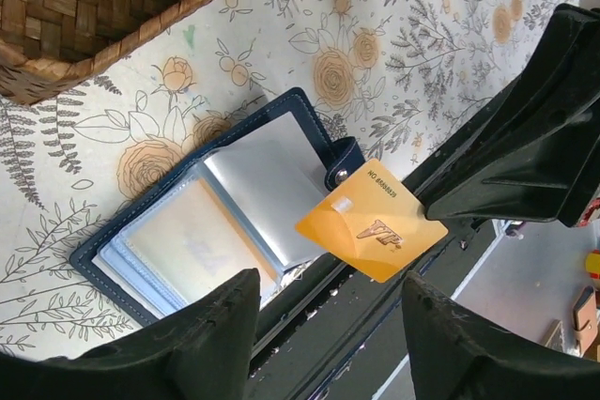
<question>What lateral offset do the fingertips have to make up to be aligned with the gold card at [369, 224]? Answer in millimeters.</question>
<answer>right 21</answer>
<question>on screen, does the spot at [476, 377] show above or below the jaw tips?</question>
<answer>below</answer>
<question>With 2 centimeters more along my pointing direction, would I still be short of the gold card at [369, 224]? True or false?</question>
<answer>true</answer>
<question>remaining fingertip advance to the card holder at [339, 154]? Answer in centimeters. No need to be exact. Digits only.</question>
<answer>11</answer>
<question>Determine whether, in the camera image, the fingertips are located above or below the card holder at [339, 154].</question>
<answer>below</answer>
